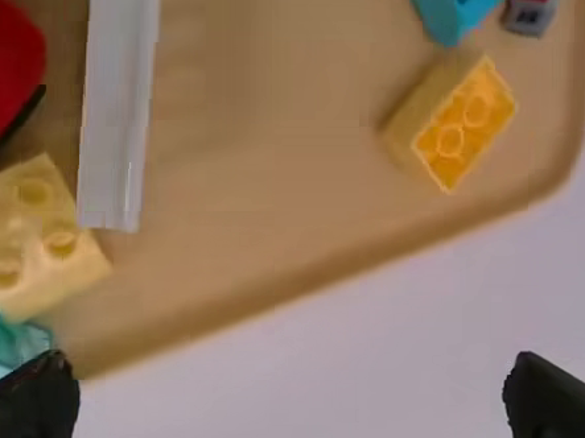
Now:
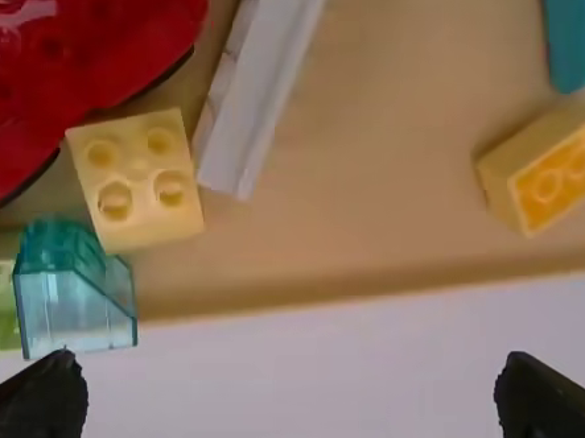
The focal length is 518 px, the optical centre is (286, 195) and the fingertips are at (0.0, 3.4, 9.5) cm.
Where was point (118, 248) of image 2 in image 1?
[24, 314]
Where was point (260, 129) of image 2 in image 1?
[127, 154]
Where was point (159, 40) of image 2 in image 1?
out of view
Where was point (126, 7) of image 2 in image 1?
out of view
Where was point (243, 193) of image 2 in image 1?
[131, 224]
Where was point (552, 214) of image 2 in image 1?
[465, 166]
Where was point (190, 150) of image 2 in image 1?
[73, 193]
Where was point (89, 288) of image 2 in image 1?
out of view
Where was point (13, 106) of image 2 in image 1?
out of view
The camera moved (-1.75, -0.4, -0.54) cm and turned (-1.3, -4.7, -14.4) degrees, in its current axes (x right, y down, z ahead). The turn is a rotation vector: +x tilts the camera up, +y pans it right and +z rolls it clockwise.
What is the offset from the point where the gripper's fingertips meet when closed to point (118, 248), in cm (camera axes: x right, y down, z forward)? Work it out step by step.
In image 1: (24, 314)
Lens distortion: small
With the camera's turn undone = (24, 314) rotated by (1.3, 4.7, 14.4) degrees = (57, 237)
Disparity in x = 57 - 118 = -61 px
Pixels from centre = 57 - 286 = -229 px
Depth = (focal length × move right - pixels from centre × move ahead) / disparity = (518 × (-1.75) - (-229) × (-0.54)) / (-61) = (-906.5 - 123.66) / (-61) = -1030.16 / (-61) = 16.9 cm
Right of the camera = (x - centre x) × depth / focal length = (118 - 286) × 16.9 / 518 = -5.5 cm
Down from the camera = (y - centre y) × depth / focal length = (248 - 195) × 16.9 / 518 = 1.7 cm
Offset = (right, down, depth) - fingertips = (-5.5, 1.7, 16.9) - (0.0, 3.4, 9.5) = (-5.5, -1.7, 7.4) cm
Would the fingertips close on that exact spot? no
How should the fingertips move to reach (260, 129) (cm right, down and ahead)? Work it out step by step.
In image 1: (127, 154)
Lens distortion: small
With the camera's turn undone = (127, 154) rotated by (1.3, 4.7, 14.4) degrees = (188, 111)
Disparity in x = 188 - 260 = -72 px
Pixels from centre = 188 - 286 = -98 px
Depth = (focal length × move right - pixels from centre × move ahead) / disparity = (518 × (-1.75) - (-98) × (-0.54)) / (-72) = (-906.5 - 52.92) / (-72) = -959.42 / (-72) = 13.3 cm
Right of the camera = (x - centre x) × depth / focal length = (260 - 286) × 13.3 / 518 = -0.7 cm
Down from the camera = (y - centre y) × depth / focal length = (129 - 195) × 13.3 / 518 = -1.7 cm
Offset = (right, down, depth) - fingertips = (-0.7, -1.7, 13.3) - (0.0, 3.4, 9.5) = (-0.7, -5.1, 3.8) cm
Would the fingertips close on that exact spot? no
